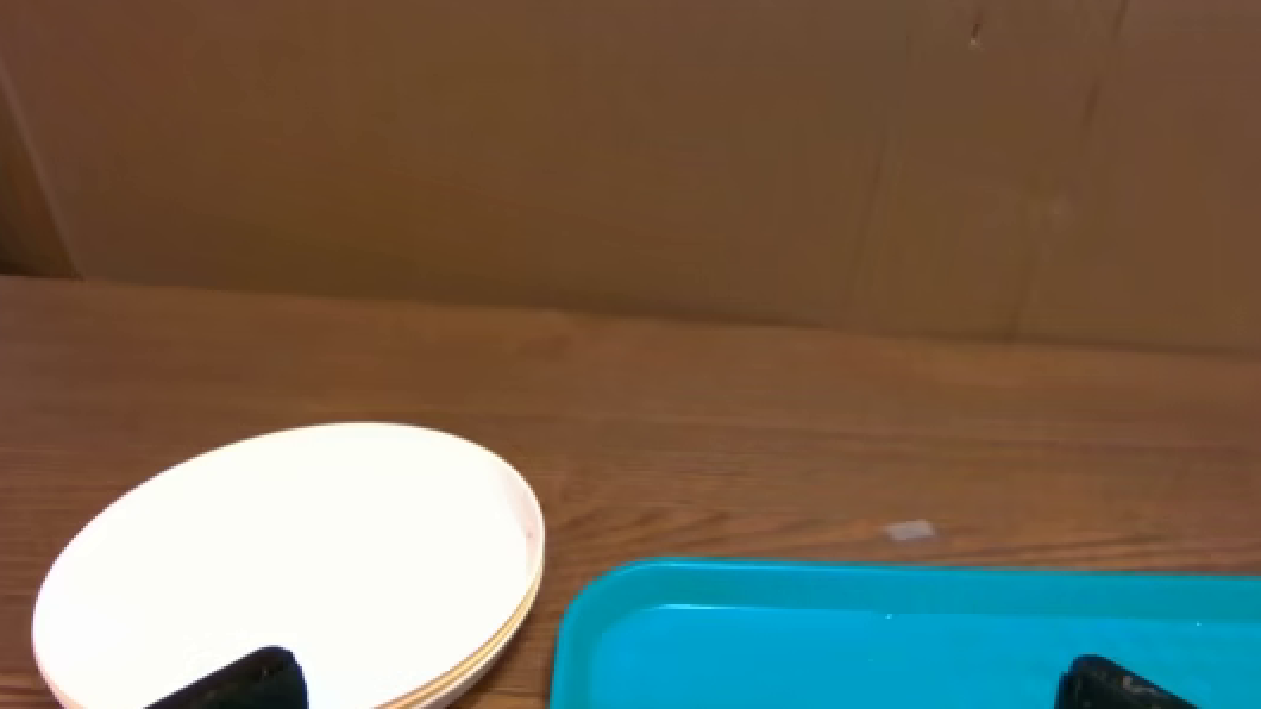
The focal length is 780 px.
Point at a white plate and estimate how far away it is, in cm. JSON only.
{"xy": [336, 541], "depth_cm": 33.6}
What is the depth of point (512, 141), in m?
0.545
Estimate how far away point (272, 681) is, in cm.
8.8
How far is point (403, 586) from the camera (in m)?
0.317
